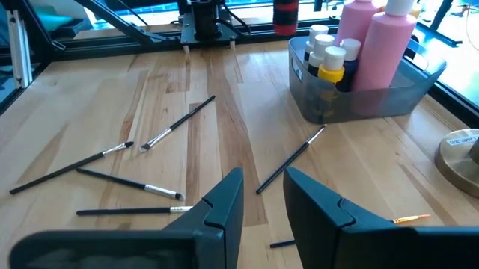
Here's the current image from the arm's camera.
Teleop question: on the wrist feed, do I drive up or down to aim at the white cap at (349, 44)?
Up.
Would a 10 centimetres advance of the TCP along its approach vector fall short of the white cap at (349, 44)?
Yes.
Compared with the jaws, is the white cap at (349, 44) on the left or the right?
Right.
